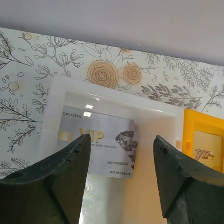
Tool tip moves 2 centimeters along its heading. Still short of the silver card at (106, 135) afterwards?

Yes

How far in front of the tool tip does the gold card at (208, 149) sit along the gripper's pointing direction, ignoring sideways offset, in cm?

4 centimeters

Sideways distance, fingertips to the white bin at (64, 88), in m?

Left 0.04 meters

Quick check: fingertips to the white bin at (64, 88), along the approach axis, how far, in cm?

2 centimeters

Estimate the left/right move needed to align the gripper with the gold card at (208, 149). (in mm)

Right 107 millimeters

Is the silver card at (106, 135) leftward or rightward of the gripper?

Left

